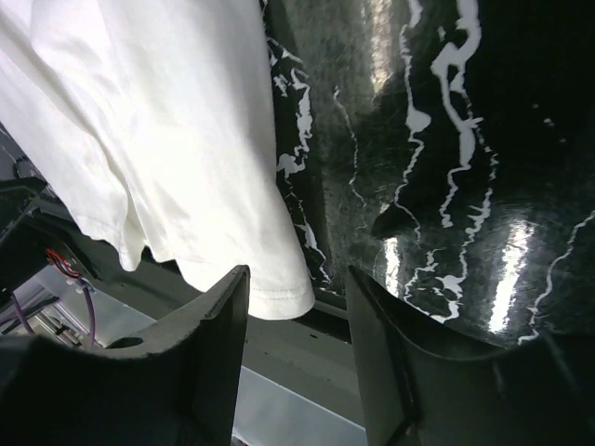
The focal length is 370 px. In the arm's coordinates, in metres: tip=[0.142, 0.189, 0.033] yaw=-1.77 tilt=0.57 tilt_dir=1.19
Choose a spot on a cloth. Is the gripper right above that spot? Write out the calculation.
Cloth: at (135, 101)
Going straight down, the gripper lands at: (326, 236)
Error right in the picture ≈ -0.082 m
Error up in the picture ≈ 0.052 m
Picture right, in the arm's axes = (cos(yaw), sin(yaw)) = (cos(-1.77), sin(-1.77)) = (-0.198, -0.980)
Picture up, in the arm's axes = (-sin(yaw), cos(yaw)) = (0.980, -0.198)
Move = error right · picture right + error up · picture up = -0.082 · (-0.198, -0.980) + 0.052 · (0.980, -0.198) = (0.067, 0.070) m
New position = tip + move = (0.142, 0.189) + (0.067, 0.070) = (0.209, 0.259) m
Distance to move = √(0.067² + 0.070²) = 0.097 m
Lined up (within 0.02 m)? 0.097 ≥ 0.02, so no
